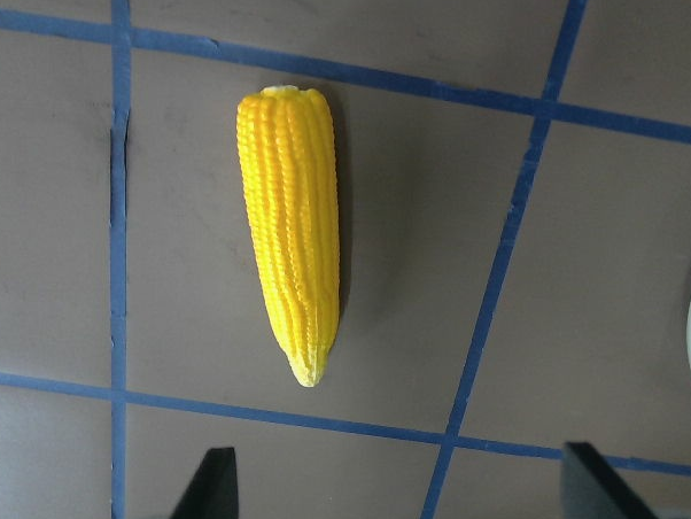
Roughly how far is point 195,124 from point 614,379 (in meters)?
0.324

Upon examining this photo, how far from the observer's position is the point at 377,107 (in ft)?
0.998

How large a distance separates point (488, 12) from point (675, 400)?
0.295 metres

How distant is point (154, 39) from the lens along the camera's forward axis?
29.4 centimetres

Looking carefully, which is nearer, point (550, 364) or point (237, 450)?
point (550, 364)

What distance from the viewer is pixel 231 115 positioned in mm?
308

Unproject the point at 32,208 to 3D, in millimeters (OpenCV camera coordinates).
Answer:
(-192, -31, 330)

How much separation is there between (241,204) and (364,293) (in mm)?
96

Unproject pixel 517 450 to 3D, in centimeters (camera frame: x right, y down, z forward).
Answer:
(12.8, 14.2, 39.1)

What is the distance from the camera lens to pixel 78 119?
1.017 feet

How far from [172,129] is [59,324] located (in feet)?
0.520

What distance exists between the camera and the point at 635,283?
1.116 feet

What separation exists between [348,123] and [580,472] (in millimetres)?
228

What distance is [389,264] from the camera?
1.114ft

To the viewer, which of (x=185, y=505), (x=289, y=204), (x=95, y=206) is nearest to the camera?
(x=185, y=505)

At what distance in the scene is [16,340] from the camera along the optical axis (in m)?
0.365

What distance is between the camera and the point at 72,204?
1.078ft

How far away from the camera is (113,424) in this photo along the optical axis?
0.389m

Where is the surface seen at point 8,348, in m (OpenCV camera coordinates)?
(-0.231, 0.061, 0.367)

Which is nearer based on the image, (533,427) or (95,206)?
(95,206)

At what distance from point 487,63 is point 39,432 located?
39.7 centimetres

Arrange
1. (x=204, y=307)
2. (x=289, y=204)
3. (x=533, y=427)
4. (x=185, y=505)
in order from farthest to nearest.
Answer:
(x=533, y=427)
(x=204, y=307)
(x=289, y=204)
(x=185, y=505)

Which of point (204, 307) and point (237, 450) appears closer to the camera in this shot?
point (204, 307)
